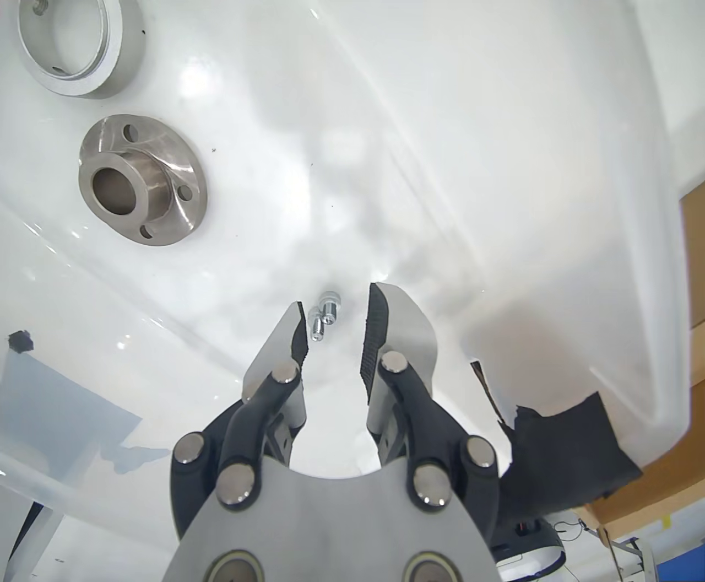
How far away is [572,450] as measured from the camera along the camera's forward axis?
0.284 ft

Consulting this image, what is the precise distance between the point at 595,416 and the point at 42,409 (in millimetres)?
363

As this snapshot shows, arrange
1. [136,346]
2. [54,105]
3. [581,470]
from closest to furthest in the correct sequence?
[581,470]
[54,105]
[136,346]

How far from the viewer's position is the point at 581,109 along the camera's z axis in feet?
0.376

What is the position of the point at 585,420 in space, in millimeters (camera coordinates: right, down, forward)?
(90, 45, 90)

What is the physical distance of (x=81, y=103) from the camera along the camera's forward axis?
11.0 cm

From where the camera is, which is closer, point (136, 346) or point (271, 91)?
point (271, 91)

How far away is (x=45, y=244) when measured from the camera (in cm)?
14.4

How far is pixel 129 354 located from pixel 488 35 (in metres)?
0.272

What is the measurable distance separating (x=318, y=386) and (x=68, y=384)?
7.51 inches

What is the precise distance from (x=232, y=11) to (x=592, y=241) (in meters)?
0.217

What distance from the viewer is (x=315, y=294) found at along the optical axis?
16.4cm

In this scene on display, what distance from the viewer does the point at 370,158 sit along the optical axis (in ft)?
0.412

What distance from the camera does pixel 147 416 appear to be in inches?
8.47

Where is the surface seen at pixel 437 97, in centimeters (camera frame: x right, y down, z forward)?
(4.5, -8.9, 11.3)

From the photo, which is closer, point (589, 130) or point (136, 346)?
point (589, 130)

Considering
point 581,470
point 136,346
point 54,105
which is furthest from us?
point 136,346

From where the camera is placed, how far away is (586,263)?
154 mm

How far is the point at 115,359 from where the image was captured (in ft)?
0.607

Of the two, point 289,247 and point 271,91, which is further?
point 289,247

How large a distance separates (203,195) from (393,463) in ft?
0.432

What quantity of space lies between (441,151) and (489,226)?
0.166ft

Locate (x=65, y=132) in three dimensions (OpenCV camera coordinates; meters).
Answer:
(-0.129, -0.079, 0.116)
